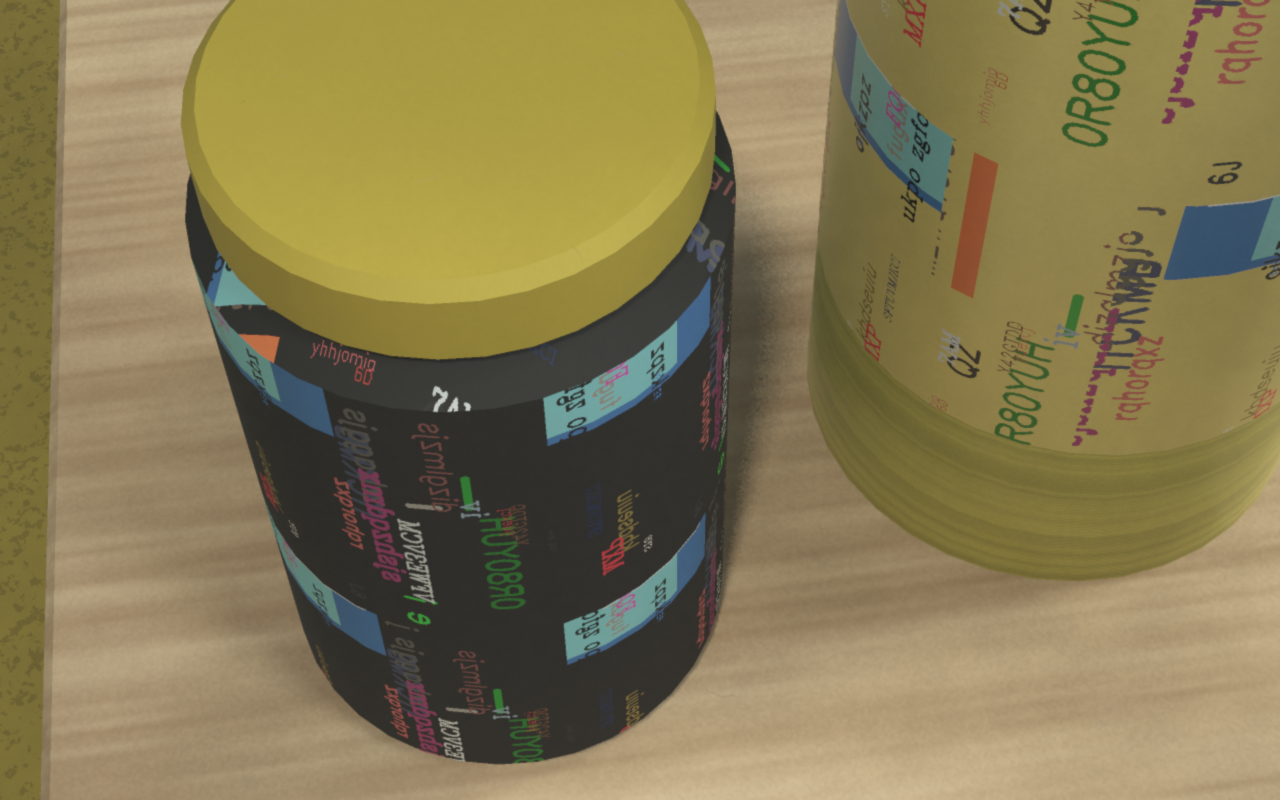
(1) Which is closer: the point at (594, 583), the jar located at (476, 347)?
Solution: jar located at (476, 347)
(2) How far is the point at (594, 583) to the jar located at (476, 347) (centimetres)? Leave out the unit.
Solution: 6.0
(3) How far does the point at (307, 437) lie from the point of view of this shot (centimetres)? Leave out the unit.
Solution: 27.5
(4) How much farther than the point at (675, 424) is the point at (741, 392) from the camera (centimetres)? Leave out the unit.
Solution: 10.5
(5) What distance separates the point at (1270, 460) from the camera (centimetres)? Leave out the unit.
Solution: 36.4
(6) Between the point at (713, 120) and the point at (9, 274), which is at greater depth?
Solution: point at (9, 274)
